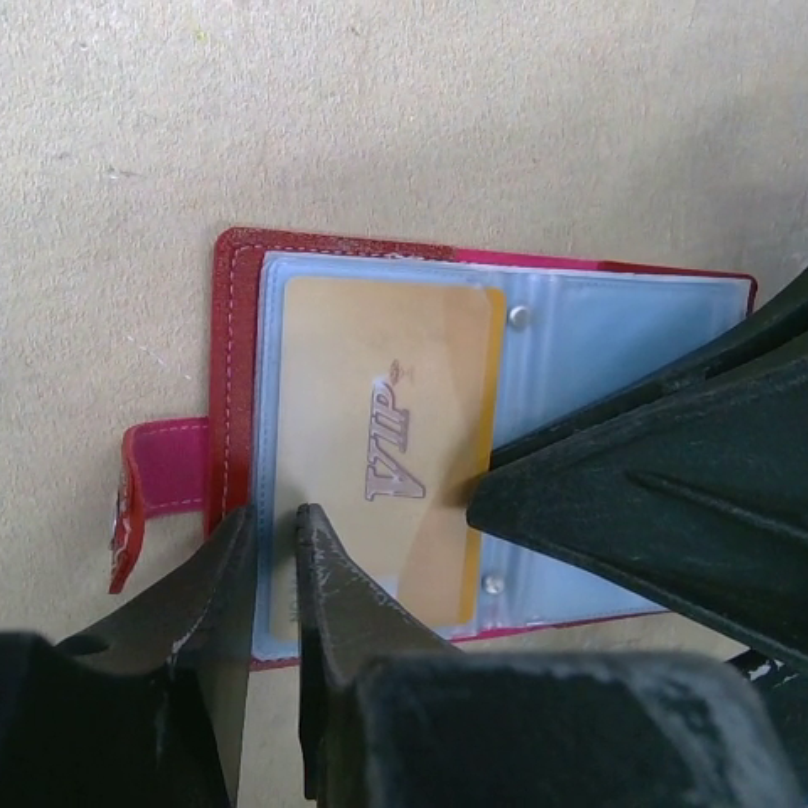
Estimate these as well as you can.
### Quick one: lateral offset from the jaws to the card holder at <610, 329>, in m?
0.087 meters to the right

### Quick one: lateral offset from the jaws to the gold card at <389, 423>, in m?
0.026 meters to the right

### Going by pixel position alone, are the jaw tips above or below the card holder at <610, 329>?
below

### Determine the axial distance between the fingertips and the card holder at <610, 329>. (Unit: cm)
5.0 centimeters

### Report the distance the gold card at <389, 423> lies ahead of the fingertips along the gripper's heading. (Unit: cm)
2.0 centimeters

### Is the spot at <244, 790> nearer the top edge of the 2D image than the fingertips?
no

